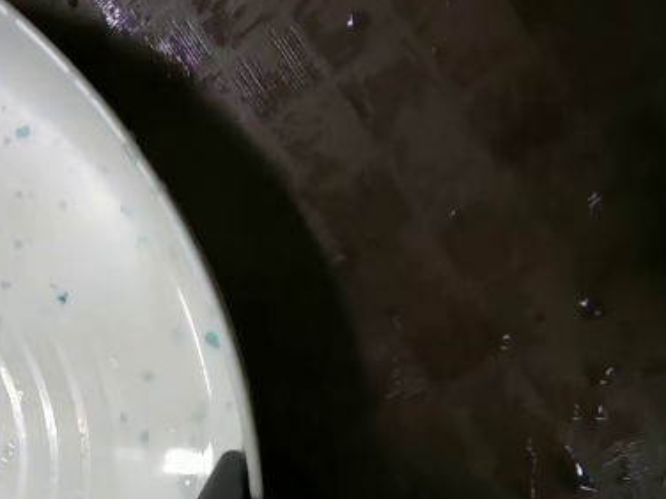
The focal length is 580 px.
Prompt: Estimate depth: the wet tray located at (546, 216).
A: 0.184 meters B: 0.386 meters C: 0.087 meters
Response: C

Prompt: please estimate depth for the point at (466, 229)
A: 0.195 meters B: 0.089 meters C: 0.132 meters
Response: B

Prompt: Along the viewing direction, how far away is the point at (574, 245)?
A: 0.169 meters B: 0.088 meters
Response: B

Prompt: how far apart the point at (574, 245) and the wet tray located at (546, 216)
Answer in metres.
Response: 0.006 meters.

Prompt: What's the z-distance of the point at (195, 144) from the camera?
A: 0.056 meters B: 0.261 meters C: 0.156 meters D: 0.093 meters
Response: D

